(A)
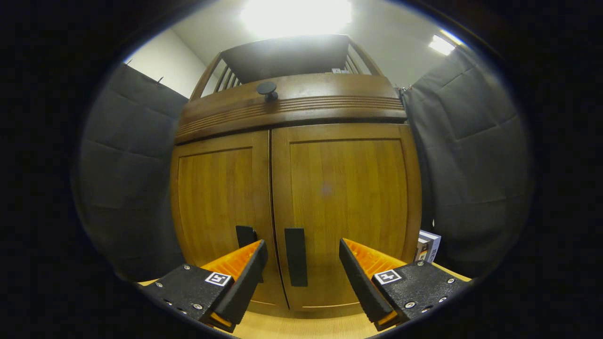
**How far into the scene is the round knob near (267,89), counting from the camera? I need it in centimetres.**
24.1 centimeters

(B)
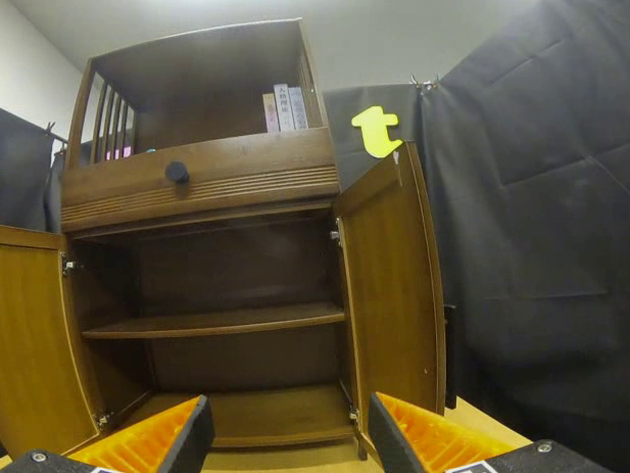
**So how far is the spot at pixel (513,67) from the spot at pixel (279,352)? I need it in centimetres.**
118.3 centimeters

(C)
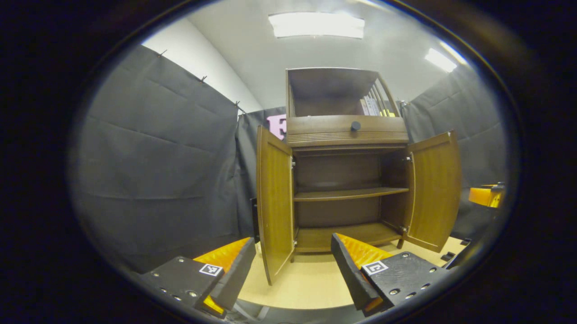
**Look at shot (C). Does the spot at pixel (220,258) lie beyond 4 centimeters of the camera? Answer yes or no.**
yes

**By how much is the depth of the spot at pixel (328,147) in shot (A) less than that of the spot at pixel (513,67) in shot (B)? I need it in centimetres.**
48.5 centimeters

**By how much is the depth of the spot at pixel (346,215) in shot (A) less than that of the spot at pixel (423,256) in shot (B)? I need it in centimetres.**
5.2 centimeters

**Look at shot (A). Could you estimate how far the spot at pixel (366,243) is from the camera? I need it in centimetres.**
22.7 centimeters

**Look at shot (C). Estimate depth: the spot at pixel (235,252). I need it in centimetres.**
10.0 centimeters

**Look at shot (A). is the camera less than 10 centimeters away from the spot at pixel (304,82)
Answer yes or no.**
no

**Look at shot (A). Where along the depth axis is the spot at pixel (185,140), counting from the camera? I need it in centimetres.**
27.1 centimeters

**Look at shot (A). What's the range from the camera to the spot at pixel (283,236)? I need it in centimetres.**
23.9 centimeters

